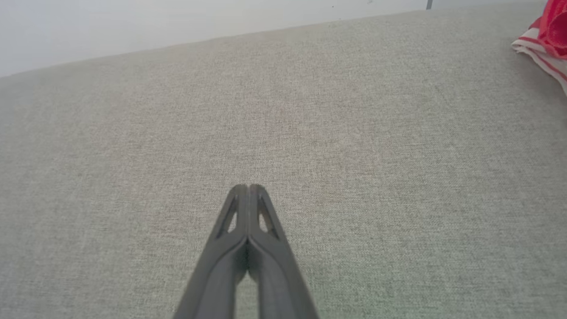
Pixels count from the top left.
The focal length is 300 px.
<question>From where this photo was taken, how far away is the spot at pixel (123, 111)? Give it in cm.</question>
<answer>It's 26.2cm away.</answer>
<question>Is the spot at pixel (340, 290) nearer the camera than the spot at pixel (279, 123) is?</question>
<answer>Yes.</answer>
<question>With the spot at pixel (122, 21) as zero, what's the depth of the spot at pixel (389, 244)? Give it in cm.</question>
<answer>About -39.3cm.</answer>
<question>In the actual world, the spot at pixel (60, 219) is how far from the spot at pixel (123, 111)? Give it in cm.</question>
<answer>Roughly 11.3cm.</answer>
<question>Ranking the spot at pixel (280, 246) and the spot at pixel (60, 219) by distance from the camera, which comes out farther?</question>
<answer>The spot at pixel (60, 219), I'd say.</answer>
